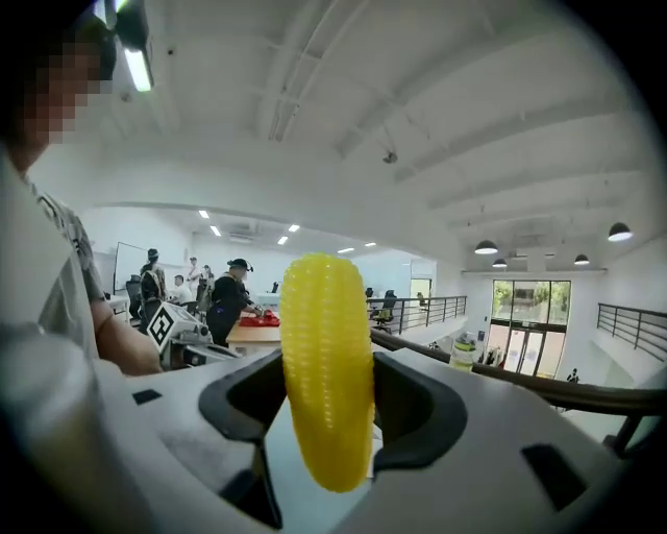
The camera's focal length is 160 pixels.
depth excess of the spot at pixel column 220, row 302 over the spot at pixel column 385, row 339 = 0.63 m
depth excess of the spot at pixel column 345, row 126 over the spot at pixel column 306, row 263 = 1.86 m
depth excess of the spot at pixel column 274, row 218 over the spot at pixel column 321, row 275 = 2.04 m
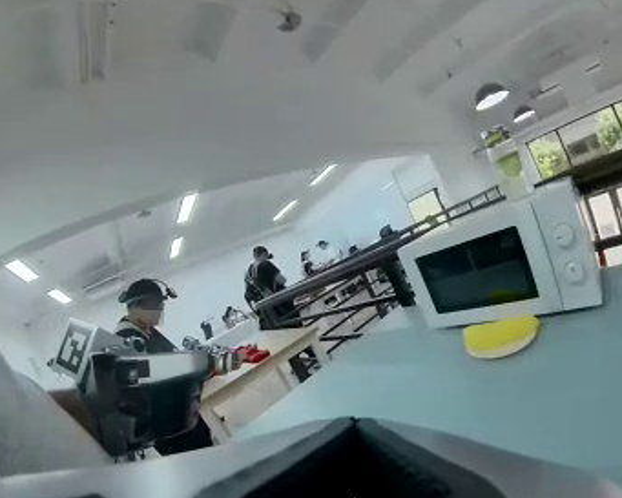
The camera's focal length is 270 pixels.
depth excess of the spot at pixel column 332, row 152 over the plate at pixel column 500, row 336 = 2.86 m
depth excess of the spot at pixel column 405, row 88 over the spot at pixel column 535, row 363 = 3.98 m
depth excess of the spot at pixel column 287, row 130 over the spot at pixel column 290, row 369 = 0.47 m
